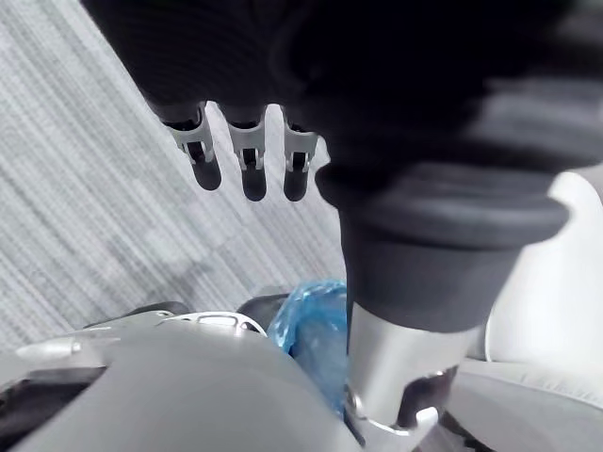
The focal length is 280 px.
1. Distance of pixel 26,255 from camera < 20 centimeters? Yes or no?
No.
2. How far into the scene is pixel 176,385, counting from the camera? (in cm) Just the number.
11.2
3. Estimate, in the real 3D scene, the distance from pixel 174,334 to pixel 176,385. (in cm) Just the number.
4.5
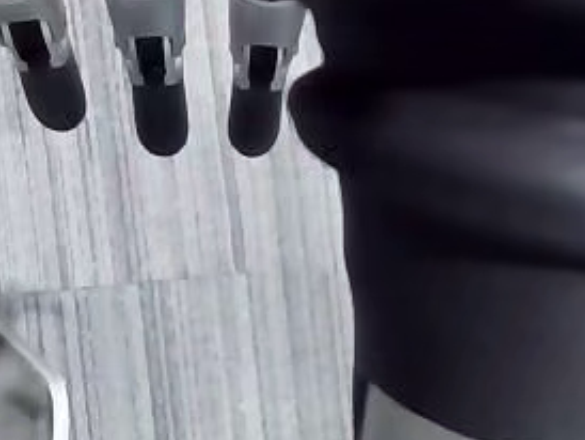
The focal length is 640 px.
4. Distance of pixel 319,103 from camera < 5 centimeters? Yes or no?
No.
5. How far into the scene is pixel 583,268, counting from the camera? (in cm) Just the number.
5.8
6. Estimate, in the real 3D scene, the distance from pixel 319,103 to pixel 583,268. (in cm) Just the number.
2.9
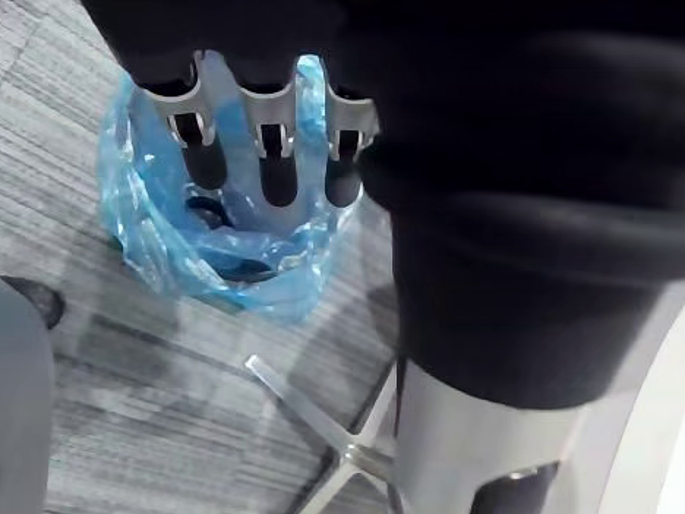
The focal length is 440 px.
7. Distance of pixel 575,226 from camera < 7 centimeters? Yes or no?
Yes.
8. How far into the scene is pixel 410,447, counting from the camera? (in cm) Just the number.
9.1
9. Estimate, in the real 3D scene, the distance from pixel 164,339 to pixel 444,312. (in cm) Just the number.
57.5
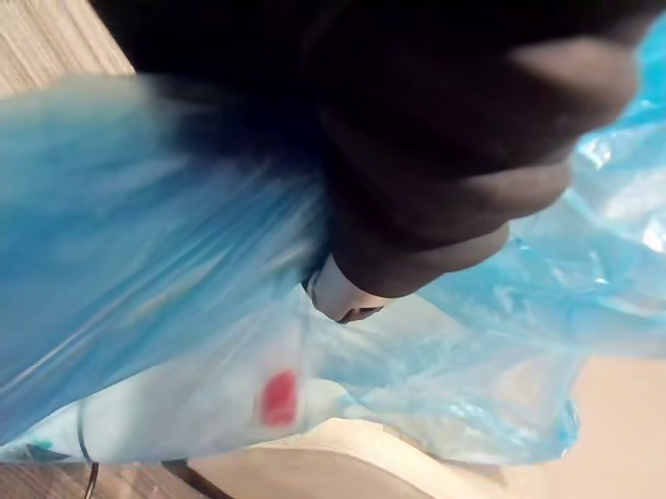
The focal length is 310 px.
10. Distance of pixel 117,104 from camera < 16 centimeters? Yes or no?
Yes.
11. How far into the scene is pixel 107,177, counting from the camera? (in cm) Just the number.
7.7
12. Estimate, in the real 3D scene, the distance from pixel 176,178 to pixel 463,198. (in cm) Just the number.
6.8
